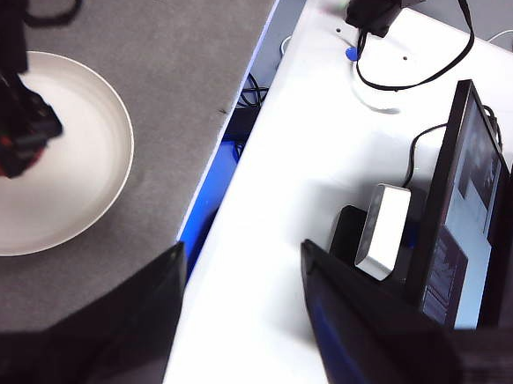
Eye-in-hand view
<question>Please find the distance between the plate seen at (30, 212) and the gripper's fingertips. I need it in meters. Digits only.</question>
<answer>0.309</answer>
